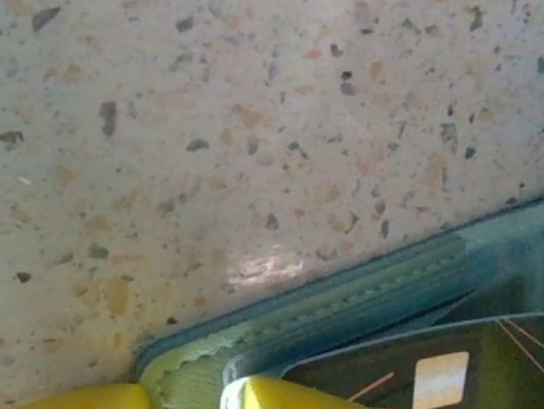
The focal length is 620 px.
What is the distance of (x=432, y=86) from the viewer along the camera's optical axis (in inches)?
3.86

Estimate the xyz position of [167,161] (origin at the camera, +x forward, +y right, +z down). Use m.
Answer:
(0.081, -0.014, -0.006)

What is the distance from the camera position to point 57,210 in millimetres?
75

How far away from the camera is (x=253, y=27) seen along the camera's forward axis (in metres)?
0.08

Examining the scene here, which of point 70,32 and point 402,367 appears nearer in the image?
point 70,32

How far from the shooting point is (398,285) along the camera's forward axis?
105mm

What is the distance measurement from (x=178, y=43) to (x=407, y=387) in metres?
0.06

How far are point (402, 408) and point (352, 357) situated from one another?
1.4cm

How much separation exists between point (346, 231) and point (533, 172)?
0.127 feet

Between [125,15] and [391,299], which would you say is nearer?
[125,15]

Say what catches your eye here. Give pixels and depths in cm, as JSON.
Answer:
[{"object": "card holder", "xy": [305, 315], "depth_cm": 9.7}]

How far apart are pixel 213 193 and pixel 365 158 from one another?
0.082 feet

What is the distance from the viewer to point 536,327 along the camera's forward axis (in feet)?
0.34

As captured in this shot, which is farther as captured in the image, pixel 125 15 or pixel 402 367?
pixel 402 367

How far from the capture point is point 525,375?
105 mm

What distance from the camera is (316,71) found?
0.09 metres

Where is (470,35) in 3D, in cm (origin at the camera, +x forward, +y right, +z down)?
(9.9, 3.0, -2.6)

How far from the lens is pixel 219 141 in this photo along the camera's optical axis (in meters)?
0.08
